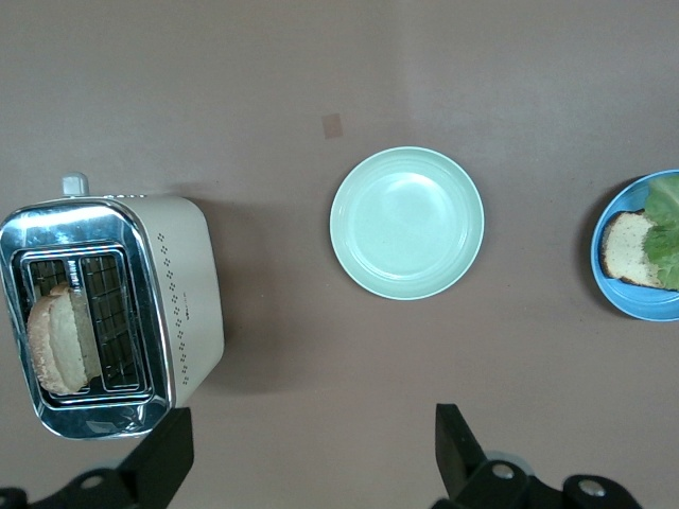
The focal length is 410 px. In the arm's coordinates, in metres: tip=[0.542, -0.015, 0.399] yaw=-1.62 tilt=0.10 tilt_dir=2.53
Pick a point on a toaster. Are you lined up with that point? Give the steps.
Toaster: pixel (133, 253)
Spot straight below the gripper: (350, 255)
Error right in the image: about -0.200 m
Error up in the image: about 0.031 m
Image right, in the arm's axes = (cos(yaw), sin(yaw)) = (cos(-1.62), sin(-1.62)) = (-0.049, -0.999)
Image up, in the arm's axes = (-sin(yaw), cos(yaw)) = (0.999, -0.049)
Move = error right * image right + error up * image up = -0.200 * (-0.049, -0.999) + 0.031 * (0.999, -0.049) = (0.041, 0.198) m
Target = tip + move = (0.542, -0.015) + (0.041, 0.198) = (0.583, 0.183) m
Distance to move = sqrt(0.041^2 + 0.198^2) = 0.202 m
Lined up (within 0.02 m)? 0.202 >= 0.02, so no
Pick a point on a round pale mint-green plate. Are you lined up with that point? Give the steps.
Round pale mint-green plate: pixel (406, 214)
Spot straight below the gripper: (350, 255)
Error right in the image: about 0.075 m
Error up in the image: about 0.053 m
Image right, in the arm's axes = (cos(yaw), sin(yaw)) = (cos(-1.62), sin(-1.62)) = (-0.049, -0.999)
Image up, in the arm's axes = (-sin(yaw), cos(yaw)) = (0.999, -0.049)
Move = error right * image right + error up * image up = 0.075 * (-0.049, -0.999) + 0.053 * (0.999, -0.049) = (0.049, -0.078) m
Target = tip + move = (0.542, -0.015) + (0.049, -0.078) = (0.591, -0.093) m
Distance to move = sqrt(0.049^2 + (-0.078)^2) = 0.092 m
Lined up (within 0.02 m)? 0.092 >= 0.02, so no
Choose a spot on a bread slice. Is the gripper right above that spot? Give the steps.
Bread slice: pixel (62, 341)
Spot straight below the gripper: (350, 255)
Error right in the image: about -0.262 m
Error up in the image: about -0.046 m
Image right, in the arm's axes = (cos(yaw), sin(yaw)) = (cos(-1.62), sin(-1.62)) = (-0.049, -0.999)
Image up, in the arm's axes = (-sin(yaw), cos(yaw)) = (0.999, -0.049)
Move = error right * image right + error up * image up = -0.262 * (-0.049, -0.999) + (-0.046) * (0.999, -0.049) = (-0.033, 0.264) m
Target = tip + move = (0.542, -0.015) + (-0.033, 0.264) = (0.509, 0.249) m
Distance to move = sqrt((-0.033)^2 + 0.264^2) = 0.266 m
Lined up (within 0.02 m)? 0.266 >= 0.02, so no
